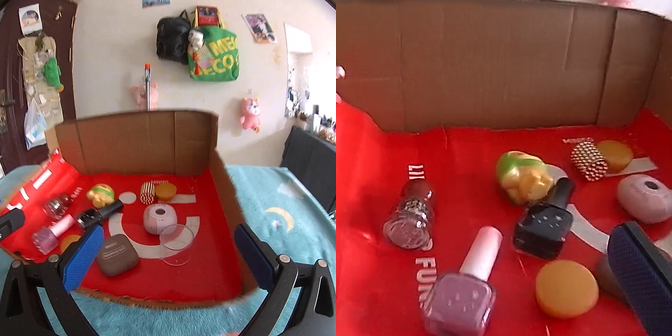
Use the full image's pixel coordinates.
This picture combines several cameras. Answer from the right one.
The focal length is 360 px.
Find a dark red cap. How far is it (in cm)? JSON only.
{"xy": [412, 216], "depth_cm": 22.0}
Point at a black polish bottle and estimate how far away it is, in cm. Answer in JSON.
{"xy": [545, 222], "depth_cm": 22.4}
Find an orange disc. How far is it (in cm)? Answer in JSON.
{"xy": [567, 289], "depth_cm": 18.2}
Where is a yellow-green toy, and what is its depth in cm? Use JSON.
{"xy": [522, 178], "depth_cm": 25.4}
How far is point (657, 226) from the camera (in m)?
0.251
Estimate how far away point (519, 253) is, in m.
0.226
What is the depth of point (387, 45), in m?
0.310
